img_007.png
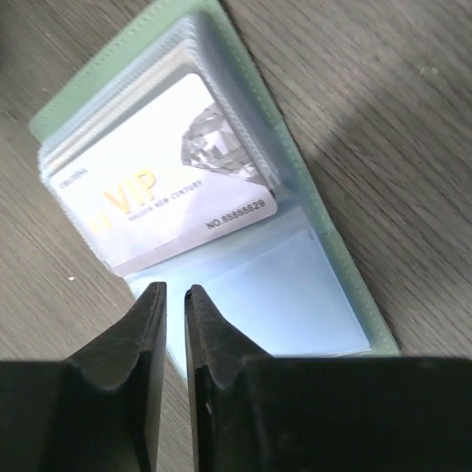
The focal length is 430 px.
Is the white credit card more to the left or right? Left.
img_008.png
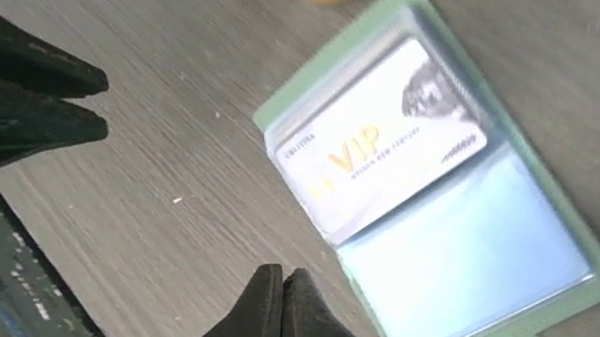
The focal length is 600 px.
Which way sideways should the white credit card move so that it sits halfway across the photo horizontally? Left.
